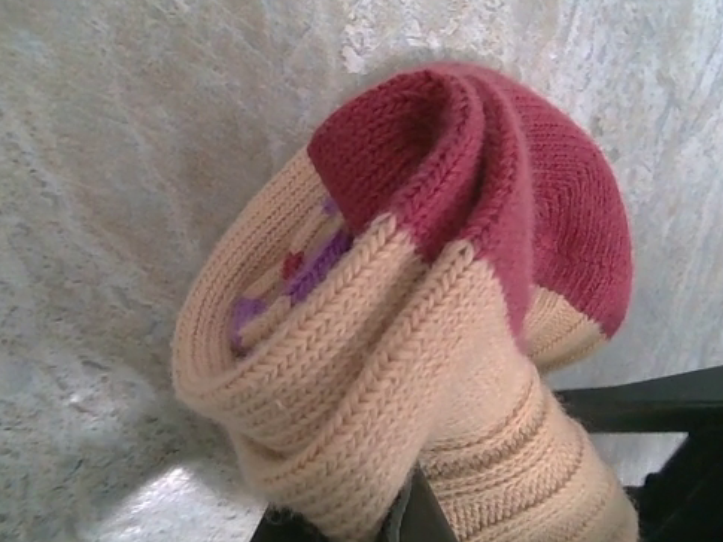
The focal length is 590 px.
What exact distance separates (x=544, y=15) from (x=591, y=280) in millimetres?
72

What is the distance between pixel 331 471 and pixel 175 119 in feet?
0.199

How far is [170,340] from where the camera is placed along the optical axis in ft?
0.321

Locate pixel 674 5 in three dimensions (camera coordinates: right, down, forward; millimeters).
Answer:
(103, -88, 194)

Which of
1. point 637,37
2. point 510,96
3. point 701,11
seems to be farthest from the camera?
point 701,11

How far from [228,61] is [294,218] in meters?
0.029

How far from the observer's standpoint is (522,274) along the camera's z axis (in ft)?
0.283

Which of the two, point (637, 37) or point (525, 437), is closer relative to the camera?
point (525, 437)

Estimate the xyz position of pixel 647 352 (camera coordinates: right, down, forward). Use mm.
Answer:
(102, 29, 211)

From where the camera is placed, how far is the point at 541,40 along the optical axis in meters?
0.151

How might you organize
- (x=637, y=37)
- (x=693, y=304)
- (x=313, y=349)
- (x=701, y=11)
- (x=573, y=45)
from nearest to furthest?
(x=313, y=349), (x=573, y=45), (x=637, y=37), (x=701, y=11), (x=693, y=304)

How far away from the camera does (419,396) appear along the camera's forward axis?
0.233ft

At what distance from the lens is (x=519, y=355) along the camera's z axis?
0.092 metres

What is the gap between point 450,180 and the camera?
0.081 meters

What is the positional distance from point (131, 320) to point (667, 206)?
0.187m

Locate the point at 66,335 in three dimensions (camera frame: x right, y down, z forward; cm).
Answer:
(-4.5, 1.0, 8.7)

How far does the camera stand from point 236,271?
0.309 feet

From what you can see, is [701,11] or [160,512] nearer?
[160,512]

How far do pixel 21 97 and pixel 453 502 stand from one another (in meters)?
0.089

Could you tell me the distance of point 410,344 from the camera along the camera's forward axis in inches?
2.83

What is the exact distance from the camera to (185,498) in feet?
0.338

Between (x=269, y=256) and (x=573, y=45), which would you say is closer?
(x=269, y=256)

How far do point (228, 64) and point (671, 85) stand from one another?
16.5 centimetres
